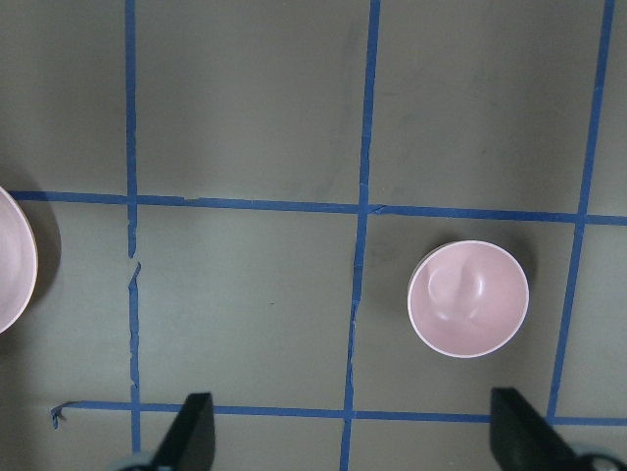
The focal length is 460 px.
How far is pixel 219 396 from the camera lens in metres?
0.519

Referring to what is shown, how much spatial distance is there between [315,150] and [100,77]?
0.229m

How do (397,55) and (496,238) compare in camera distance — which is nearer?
(397,55)

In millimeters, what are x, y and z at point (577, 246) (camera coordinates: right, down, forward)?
(287, 11, 495)

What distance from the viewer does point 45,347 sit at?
50.5cm

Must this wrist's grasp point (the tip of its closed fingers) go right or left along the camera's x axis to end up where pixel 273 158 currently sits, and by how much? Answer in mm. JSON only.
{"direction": "left", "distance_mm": 55}

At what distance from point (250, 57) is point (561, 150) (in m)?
0.337

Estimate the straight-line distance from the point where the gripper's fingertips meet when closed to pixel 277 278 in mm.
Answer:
340

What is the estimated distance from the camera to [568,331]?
0.512m

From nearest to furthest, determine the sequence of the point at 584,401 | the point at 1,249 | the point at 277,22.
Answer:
the point at 277,22 → the point at 1,249 → the point at 584,401

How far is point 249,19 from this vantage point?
450 mm

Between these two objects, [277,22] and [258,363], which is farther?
[258,363]

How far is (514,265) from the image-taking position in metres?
0.449

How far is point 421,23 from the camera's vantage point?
0.453m

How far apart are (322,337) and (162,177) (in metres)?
0.245

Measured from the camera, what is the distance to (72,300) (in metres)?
0.496

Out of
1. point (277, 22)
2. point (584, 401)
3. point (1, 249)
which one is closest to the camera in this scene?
point (277, 22)

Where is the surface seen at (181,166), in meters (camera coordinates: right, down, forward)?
(-0.139, -0.074, 0.474)

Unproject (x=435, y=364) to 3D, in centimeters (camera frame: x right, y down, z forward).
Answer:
(13.7, 14.5, 51.7)

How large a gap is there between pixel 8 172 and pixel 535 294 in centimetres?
58.0

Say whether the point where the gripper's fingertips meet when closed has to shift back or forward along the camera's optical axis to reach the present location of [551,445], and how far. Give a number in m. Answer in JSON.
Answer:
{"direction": "back", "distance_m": 0.049}

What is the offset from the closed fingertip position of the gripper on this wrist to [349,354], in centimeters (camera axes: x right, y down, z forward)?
(2.7, 7.5, 35.3)

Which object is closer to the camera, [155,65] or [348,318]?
[155,65]

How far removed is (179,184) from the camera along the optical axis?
47.7cm

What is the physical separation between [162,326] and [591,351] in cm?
48.5

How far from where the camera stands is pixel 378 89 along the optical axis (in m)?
0.464

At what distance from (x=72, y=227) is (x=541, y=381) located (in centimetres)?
54.9
